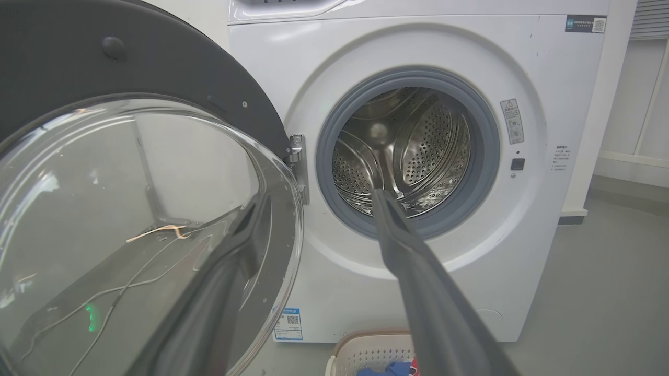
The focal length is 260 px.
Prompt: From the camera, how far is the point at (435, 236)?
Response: 53.2 centimetres

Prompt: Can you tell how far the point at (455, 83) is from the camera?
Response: 42.5 centimetres

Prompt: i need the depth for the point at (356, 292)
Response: 56.8 centimetres

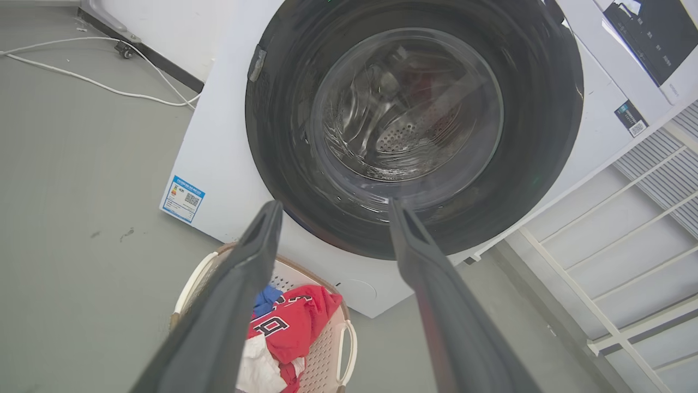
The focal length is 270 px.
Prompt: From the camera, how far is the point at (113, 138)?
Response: 67.9 centimetres

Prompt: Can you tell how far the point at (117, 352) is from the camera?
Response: 41.1 centimetres

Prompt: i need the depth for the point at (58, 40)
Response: 78.1 centimetres

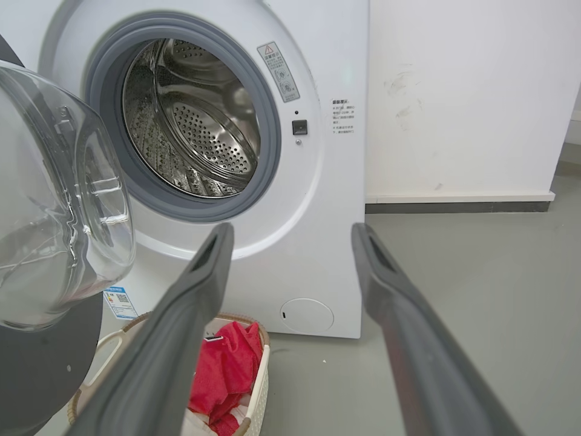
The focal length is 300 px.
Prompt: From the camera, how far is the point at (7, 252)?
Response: 25.6 centimetres

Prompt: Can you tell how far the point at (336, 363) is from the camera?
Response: 63.5 centimetres

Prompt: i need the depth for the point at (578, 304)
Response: 68.7 centimetres

